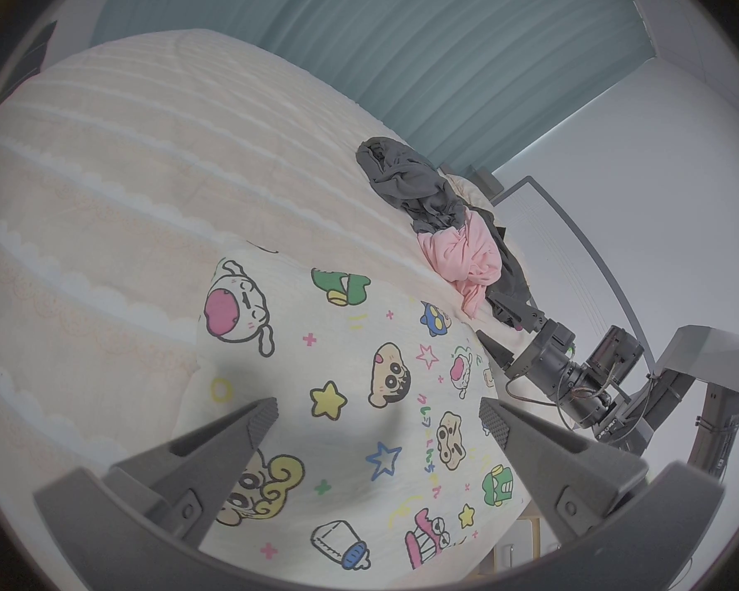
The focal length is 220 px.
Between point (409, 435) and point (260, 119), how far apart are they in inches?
17.04

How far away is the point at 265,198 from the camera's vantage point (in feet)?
0.630

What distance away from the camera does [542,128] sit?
42.12 inches

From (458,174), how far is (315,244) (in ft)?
5.997

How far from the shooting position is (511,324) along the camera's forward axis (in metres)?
0.486

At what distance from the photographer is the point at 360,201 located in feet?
1.012

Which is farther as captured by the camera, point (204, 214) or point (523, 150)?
point (523, 150)

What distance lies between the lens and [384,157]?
1.192 ft

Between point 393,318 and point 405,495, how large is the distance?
131 millimetres

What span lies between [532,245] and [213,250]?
4.741 ft

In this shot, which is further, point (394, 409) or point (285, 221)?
point (285, 221)

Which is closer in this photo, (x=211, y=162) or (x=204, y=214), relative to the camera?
(x=204, y=214)

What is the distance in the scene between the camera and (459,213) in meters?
0.359

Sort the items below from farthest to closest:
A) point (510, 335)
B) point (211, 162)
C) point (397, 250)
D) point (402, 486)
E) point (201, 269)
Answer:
point (510, 335)
point (397, 250)
point (211, 162)
point (201, 269)
point (402, 486)

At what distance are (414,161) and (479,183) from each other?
1.494 metres

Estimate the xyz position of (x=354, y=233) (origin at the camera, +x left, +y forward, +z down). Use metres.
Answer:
(0.018, 0.256, -0.075)

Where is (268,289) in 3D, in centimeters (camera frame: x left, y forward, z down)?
(6.1, 12.4, -0.4)

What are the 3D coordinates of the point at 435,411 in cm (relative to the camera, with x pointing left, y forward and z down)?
(-5.3, 15.5, 9.3)

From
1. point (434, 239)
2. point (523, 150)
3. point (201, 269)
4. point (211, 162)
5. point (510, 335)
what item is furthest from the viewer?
point (523, 150)

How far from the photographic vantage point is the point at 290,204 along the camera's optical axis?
0.211m

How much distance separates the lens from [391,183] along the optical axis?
0.343 metres

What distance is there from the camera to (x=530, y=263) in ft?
3.449

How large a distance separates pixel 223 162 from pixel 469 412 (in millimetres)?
352
